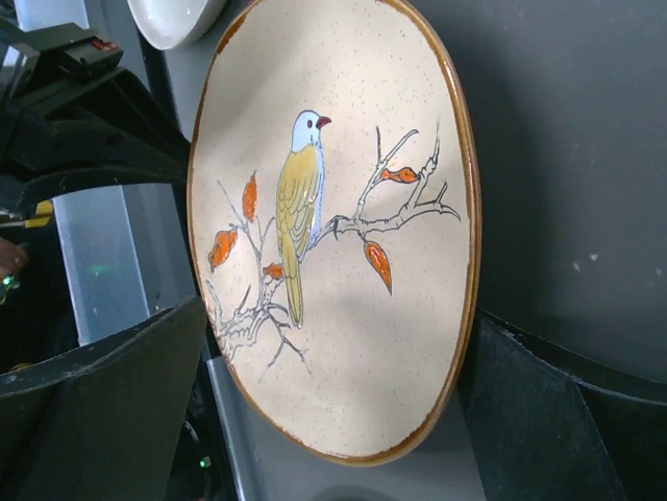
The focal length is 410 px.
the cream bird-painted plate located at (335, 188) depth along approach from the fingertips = 0.051m.
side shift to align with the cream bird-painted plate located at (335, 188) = Right: 0.005m.
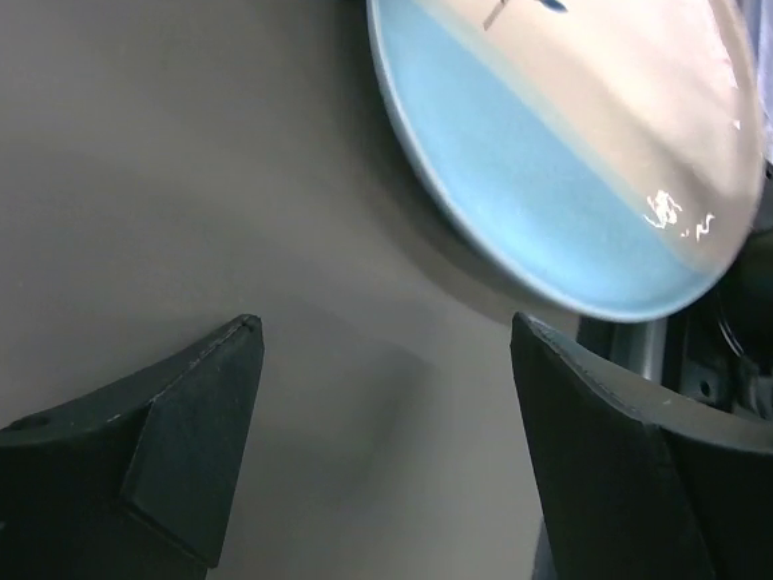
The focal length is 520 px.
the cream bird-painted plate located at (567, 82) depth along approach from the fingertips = 0.114m.
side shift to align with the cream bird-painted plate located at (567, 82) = Right: 0.076m.
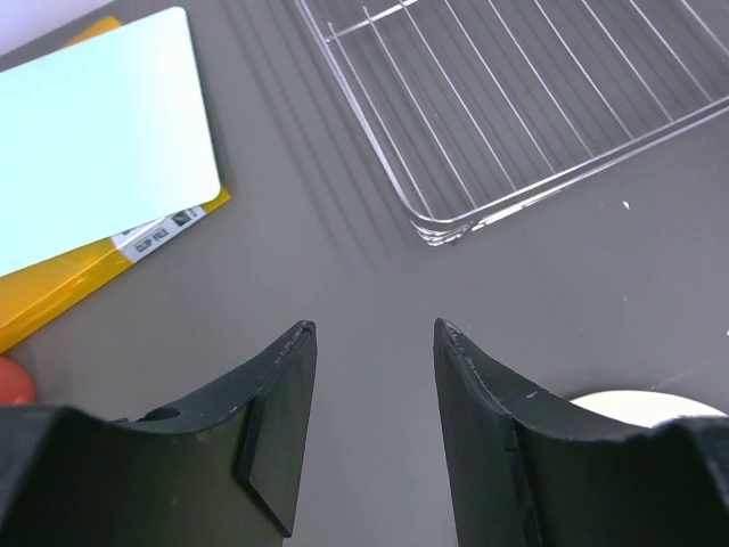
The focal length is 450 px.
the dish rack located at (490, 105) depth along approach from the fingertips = 0.247m.
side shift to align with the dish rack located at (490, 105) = Right: 0.091m.
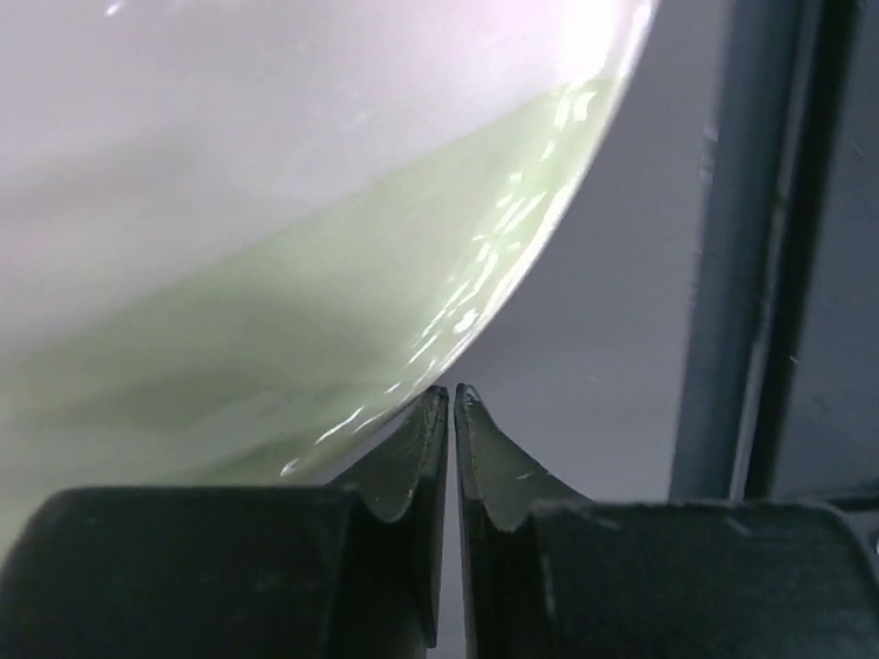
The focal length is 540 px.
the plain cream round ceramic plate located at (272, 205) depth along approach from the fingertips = 0.031m.
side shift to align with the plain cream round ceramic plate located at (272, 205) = Left: 0.046m.
